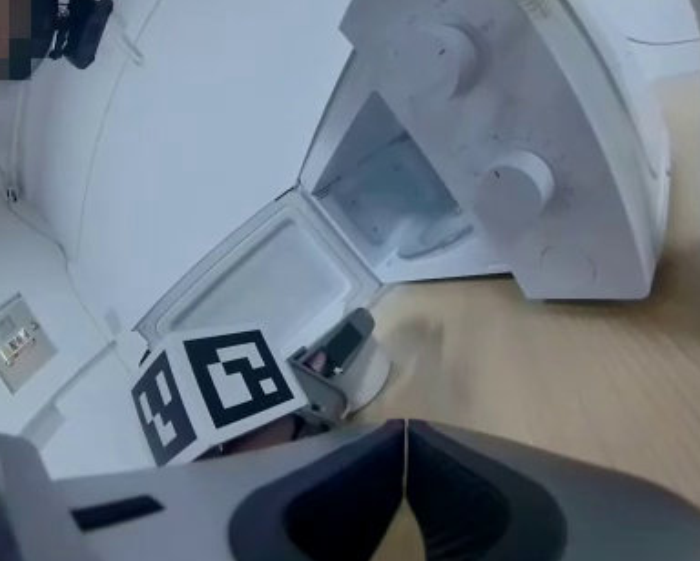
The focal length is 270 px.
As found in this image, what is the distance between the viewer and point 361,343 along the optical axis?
0.775 feet

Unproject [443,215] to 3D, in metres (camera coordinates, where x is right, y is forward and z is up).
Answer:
(0.157, 0.445, 0.112)

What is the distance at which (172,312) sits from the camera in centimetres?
41.1

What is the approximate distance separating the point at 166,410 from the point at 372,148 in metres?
0.50

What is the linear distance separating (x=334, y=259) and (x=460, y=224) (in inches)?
8.99

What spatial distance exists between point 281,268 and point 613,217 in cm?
45.0

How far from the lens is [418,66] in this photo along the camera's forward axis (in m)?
0.12

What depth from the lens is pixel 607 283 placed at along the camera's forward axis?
12.0 cm

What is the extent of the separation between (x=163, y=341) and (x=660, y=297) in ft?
0.98

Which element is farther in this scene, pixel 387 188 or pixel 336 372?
pixel 387 188

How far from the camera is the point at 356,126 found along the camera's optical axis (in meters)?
0.27

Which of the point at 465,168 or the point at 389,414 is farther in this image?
the point at 389,414

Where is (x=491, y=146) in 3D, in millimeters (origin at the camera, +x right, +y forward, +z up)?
(74, 129, 75)

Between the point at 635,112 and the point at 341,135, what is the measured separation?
0.871 ft

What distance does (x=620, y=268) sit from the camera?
4.26 inches

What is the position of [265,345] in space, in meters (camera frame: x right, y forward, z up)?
(-0.054, 0.174, -0.040)

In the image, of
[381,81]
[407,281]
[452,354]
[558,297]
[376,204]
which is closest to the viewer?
[558,297]

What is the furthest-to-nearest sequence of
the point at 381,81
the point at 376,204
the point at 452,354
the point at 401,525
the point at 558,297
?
the point at 376,204, the point at 452,354, the point at 381,81, the point at 558,297, the point at 401,525

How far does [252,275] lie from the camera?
458 millimetres

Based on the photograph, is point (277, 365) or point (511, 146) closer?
point (511, 146)

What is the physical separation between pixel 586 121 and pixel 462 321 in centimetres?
21.7

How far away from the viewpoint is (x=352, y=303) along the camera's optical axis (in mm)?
500

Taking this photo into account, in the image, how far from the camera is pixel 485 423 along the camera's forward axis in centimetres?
15.4
